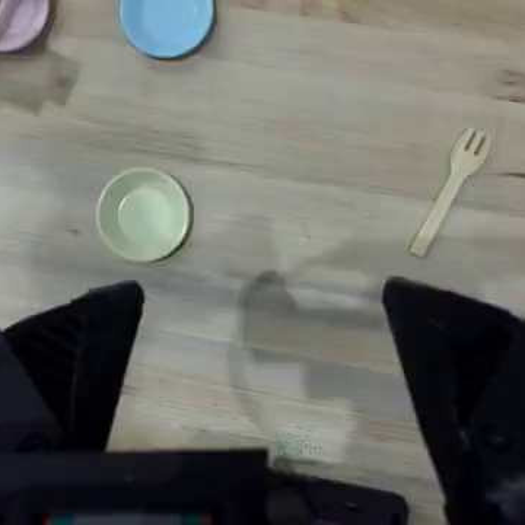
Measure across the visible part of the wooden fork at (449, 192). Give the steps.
Physical size ≈ 11.4 cm
Edge pixels: (418, 255), (480, 130)
Size in the image = sqrt((480 - 418)^2 + (255 - 130)^2) = 140 px
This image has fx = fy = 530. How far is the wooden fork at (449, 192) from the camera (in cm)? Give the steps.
Distance = focal length * physical size / size in the image = 530 * 11.4 / 140 = 43.2 cm
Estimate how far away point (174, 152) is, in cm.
45.5
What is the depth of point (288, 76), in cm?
44.9
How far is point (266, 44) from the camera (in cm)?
45.0
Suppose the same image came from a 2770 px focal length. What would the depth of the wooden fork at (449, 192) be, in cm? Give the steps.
Distance = focal length * physical size / size in the image = 2770 * 11.4 / 140 = 225.6 cm
